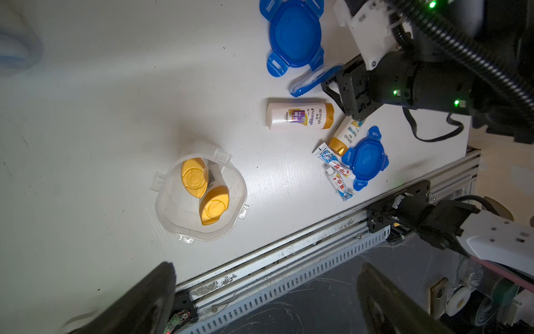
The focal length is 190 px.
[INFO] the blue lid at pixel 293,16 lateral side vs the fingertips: right
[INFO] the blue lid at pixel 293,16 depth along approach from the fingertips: 11.1 inches
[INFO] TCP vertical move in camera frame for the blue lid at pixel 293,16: up
